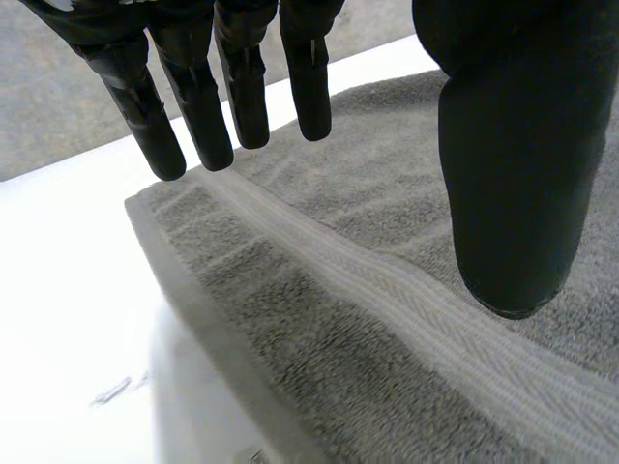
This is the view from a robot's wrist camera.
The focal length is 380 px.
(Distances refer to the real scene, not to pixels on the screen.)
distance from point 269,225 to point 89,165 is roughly 41.1 cm
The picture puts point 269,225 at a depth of 27.1 cm.
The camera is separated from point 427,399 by 14.2 cm.
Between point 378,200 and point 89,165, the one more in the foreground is point 378,200.
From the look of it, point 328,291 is 20.1 cm from the camera.
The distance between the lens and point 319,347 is 17.3 cm.
